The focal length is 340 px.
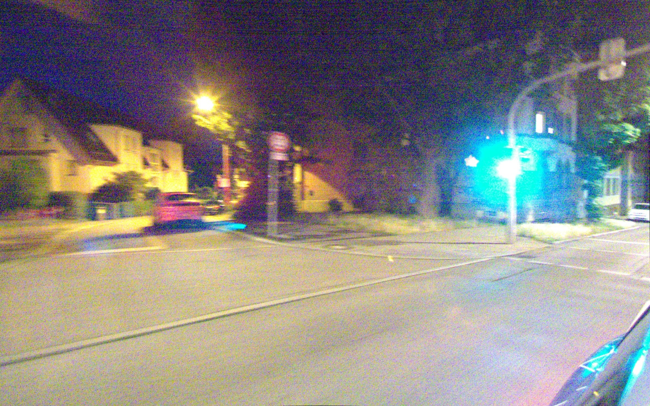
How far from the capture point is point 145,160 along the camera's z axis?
38.2m

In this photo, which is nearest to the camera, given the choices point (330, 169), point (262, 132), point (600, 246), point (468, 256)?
point (468, 256)

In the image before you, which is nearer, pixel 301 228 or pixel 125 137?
pixel 301 228

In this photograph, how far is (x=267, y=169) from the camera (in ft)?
70.9

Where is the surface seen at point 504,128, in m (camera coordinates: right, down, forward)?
(10.79, -3.98, 19.74)

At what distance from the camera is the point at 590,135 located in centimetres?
1693

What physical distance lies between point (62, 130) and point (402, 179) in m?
28.8

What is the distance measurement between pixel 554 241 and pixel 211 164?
225ft

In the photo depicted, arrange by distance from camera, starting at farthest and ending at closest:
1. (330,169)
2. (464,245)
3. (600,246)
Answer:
(330,169) > (600,246) > (464,245)

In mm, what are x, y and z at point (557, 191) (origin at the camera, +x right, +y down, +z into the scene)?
(15429, -464, 21942)

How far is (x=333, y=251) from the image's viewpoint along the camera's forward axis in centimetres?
833

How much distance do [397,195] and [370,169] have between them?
304 centimetres

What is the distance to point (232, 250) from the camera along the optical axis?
8323 millimetres

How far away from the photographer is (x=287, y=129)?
20.7 meters

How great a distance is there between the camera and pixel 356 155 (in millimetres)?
27339

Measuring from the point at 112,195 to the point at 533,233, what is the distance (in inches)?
1179

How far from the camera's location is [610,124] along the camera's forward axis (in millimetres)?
15780

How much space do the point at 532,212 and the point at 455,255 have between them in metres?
13.9

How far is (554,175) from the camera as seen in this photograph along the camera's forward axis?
2153 centimetres

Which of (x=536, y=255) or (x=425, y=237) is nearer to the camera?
(x=536, y=255)

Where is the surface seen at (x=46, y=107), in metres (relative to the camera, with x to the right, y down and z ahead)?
(-22.93, -7.37, 28.11)

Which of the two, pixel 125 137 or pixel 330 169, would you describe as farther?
pixel 125 137

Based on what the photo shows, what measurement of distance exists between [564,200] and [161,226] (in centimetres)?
2477
